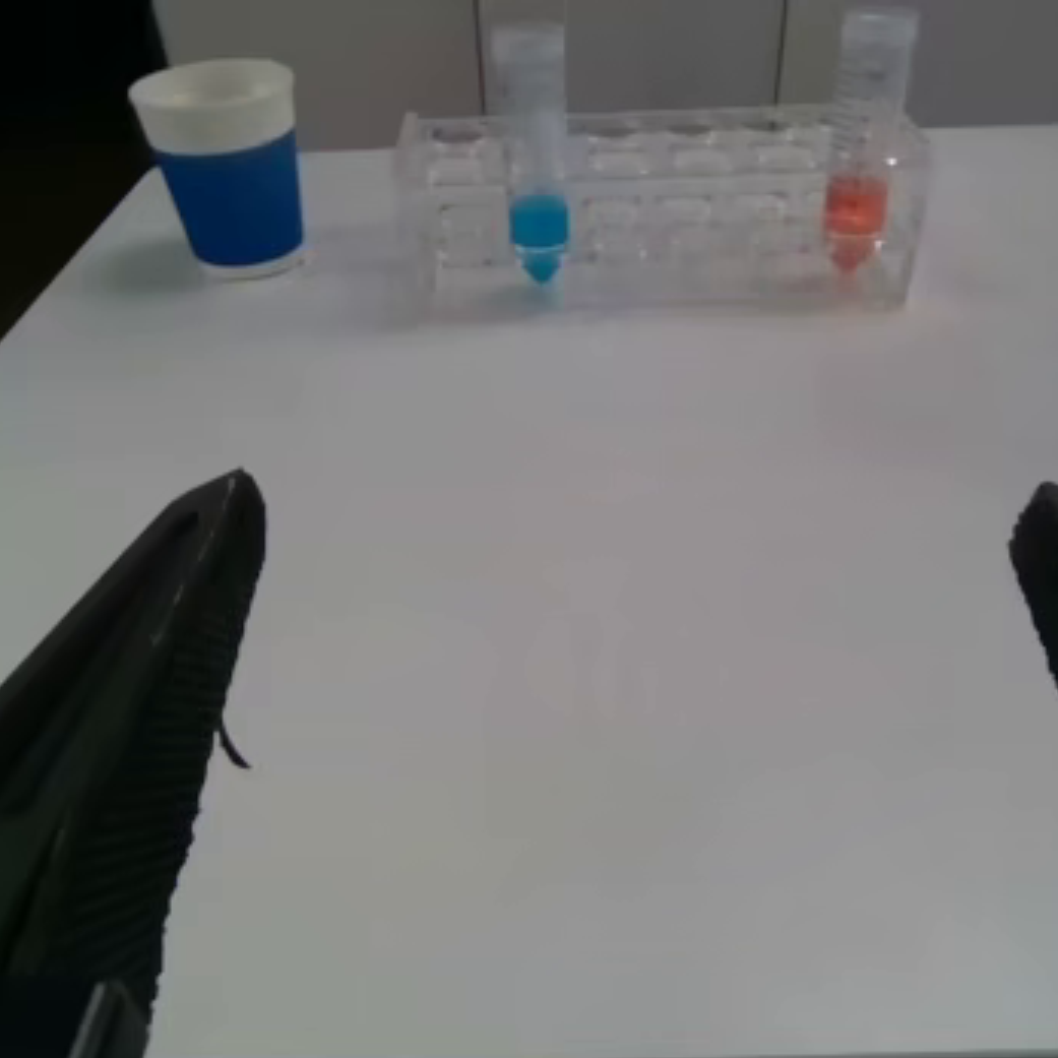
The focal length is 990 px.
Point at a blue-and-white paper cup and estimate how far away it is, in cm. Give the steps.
Position in the image: (214, 105)
Edges: (208, 63), (226, 276)
Size in the image = sqrt((226 - 208)^2 + (276 - 63)^2) = 214 px
Actual size: about 10.6 cm
Distance = focal length * actual size / size in the image = 990 * 10.6 / 214 = 49.0 cm
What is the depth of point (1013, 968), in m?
0.228
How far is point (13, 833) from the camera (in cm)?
6.7
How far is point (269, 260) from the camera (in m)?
0.511
